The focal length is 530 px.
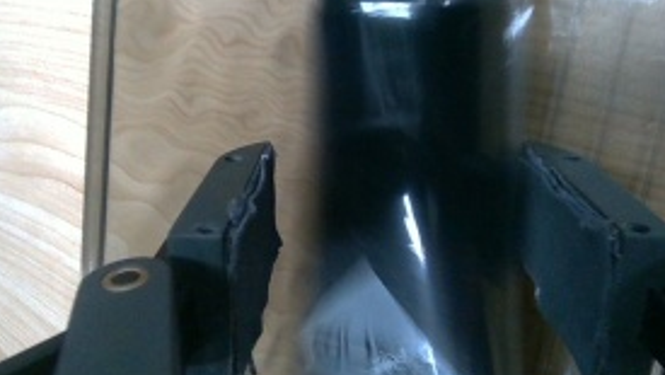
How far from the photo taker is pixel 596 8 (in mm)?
103

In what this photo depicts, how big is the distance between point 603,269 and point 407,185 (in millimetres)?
32

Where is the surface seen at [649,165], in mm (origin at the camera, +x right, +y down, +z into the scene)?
(64, -4, 103)

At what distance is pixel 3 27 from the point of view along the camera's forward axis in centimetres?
23.2

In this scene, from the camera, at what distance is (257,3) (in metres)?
0.153

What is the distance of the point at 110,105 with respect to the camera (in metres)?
0.199

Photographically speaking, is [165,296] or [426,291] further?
[426,291]

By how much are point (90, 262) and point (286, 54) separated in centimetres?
13.2

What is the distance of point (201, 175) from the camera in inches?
6.99

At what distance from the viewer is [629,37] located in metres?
0.101

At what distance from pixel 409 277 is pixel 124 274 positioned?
0.047m

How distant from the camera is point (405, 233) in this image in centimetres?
9.1

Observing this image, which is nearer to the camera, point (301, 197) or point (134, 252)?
point (301, 197)

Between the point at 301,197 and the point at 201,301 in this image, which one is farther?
the point at 301,197

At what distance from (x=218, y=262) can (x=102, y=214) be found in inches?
6.26

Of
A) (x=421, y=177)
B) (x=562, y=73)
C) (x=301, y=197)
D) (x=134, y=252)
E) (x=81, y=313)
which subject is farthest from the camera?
(x=134, y=252)

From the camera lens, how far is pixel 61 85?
0.214 metres

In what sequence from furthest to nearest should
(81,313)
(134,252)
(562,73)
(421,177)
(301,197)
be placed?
1. (134,252)
2. (301,197)
3. (562,73)
4. (421,177)
5. (81,313)

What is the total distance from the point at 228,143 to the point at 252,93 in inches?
0.76

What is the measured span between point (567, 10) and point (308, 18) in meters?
0.068

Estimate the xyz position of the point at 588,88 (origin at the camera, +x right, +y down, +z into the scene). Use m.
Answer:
(0.054, -0.021, 0.107)

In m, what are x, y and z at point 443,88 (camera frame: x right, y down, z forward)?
(0.018, -0.016, 0.083)

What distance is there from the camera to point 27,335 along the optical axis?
0.261 meters
